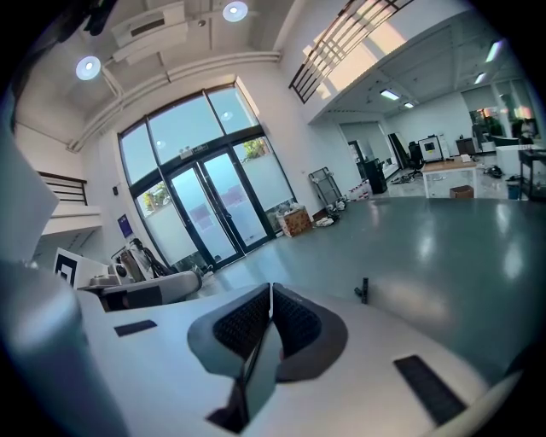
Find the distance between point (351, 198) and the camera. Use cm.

Around 331.9 cm.

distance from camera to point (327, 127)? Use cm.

Looks like 319.0 cm.

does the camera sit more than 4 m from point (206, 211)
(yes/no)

No

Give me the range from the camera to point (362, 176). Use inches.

The depth is 152.3 in.

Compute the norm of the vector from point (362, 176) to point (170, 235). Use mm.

Straight line: 5931 mm.

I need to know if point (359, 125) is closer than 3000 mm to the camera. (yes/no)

No

